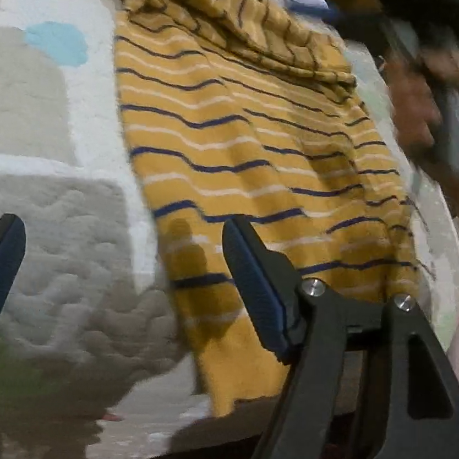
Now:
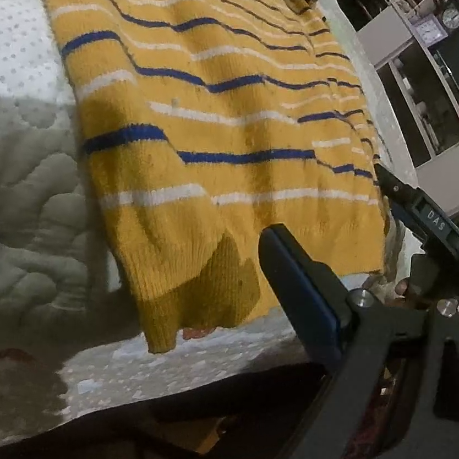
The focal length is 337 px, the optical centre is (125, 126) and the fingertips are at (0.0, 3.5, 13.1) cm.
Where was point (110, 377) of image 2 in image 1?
[175, 432]
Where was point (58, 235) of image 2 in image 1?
[157, 344]
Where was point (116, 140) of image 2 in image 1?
[196, 284]
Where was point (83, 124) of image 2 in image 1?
[172, 270]
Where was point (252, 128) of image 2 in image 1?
[292, 250]
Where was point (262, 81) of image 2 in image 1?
[301, 213]
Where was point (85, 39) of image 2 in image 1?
[169, 209]
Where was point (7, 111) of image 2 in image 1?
[118, 264]
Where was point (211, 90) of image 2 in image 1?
[263, 222]
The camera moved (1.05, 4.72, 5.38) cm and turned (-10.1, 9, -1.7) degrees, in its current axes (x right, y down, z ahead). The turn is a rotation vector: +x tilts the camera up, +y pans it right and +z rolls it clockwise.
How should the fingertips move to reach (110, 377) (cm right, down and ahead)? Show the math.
Match in image 1: (175, 432)
Lens distortion: too large to triangulate
Depth by eye: about 16.5 cm
Right of the camera: about -0.9 cm
Down from the camera: about 15.5 cm
Offset = (right, down, depth) - fingertips = (-0.9, 15.5, 16.5) - (0.0, 3.5, 13.1) = (-0.9, 12.0, 3.4) cm
Between the fingers? no
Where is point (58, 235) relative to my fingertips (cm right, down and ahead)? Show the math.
Match in image 1: (157, 344)
Lens distortion: too large to triangulate
Depth by eye: about 11.1 cm
Right of the camera: about -2.4 cm
Down from the camera: about 3.8 cm
Offset = (right, down, depth) - fingertips = (-2.4, 3.8, 11.1) - (0.0, 3.5, 13.1) = (-2.4, 0.3, -2.0) cm
Between the fingers? maybe
